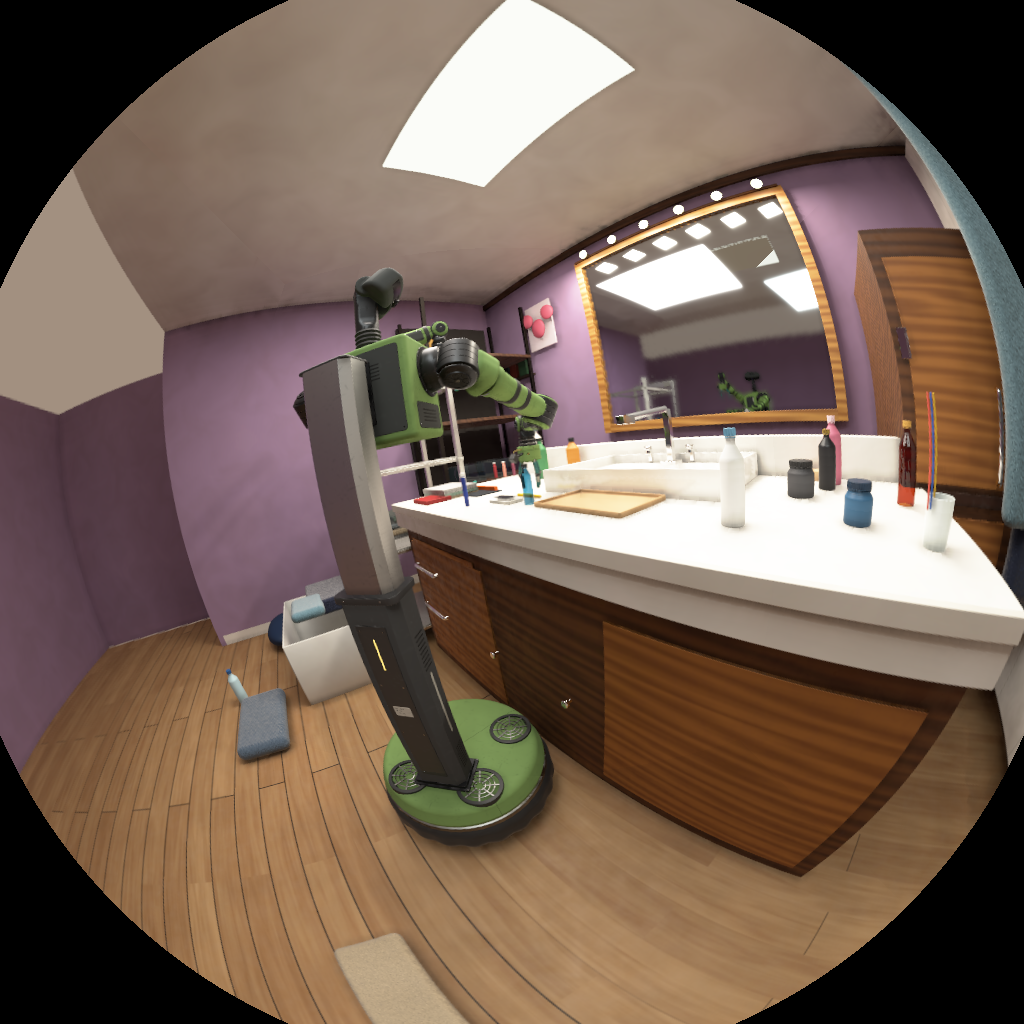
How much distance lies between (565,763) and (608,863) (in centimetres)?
44.6

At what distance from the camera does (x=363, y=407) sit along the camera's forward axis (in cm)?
57.1

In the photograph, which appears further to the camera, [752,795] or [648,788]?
[648,788]

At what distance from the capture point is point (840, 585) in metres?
0.28

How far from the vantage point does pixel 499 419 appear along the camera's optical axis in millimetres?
2659

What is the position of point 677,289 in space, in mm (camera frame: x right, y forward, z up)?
(1017, 1579, 1367)

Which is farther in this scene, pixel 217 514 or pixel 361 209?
pixel 217 514

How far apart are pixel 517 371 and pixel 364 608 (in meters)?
2.81

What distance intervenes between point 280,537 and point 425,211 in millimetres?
2567

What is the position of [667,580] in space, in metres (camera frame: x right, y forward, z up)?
(0.257, 0.509, -0.113)

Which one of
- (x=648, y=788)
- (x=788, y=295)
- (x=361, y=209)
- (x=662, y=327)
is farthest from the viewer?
(x=662, y=327)

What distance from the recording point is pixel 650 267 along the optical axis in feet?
5.42

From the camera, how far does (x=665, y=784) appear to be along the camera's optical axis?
63.0cm

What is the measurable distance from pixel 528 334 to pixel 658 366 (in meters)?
1.37

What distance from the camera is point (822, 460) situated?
26.55 inches

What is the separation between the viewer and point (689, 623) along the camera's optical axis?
0.50 meters

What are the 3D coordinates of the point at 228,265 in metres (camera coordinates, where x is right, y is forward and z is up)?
(-1.817, 1.178, 1.580)

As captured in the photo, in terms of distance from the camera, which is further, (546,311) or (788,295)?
(546,311)

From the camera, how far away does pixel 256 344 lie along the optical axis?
76.39 inches

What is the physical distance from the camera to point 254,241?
1105 mm

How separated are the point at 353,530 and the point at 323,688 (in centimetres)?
140.4

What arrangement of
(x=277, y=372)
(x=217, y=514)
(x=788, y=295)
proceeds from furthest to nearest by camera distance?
(x=277, y=372)
(x=217, y=514)
(x=788, y=295)

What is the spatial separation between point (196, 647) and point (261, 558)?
1173 millimetres
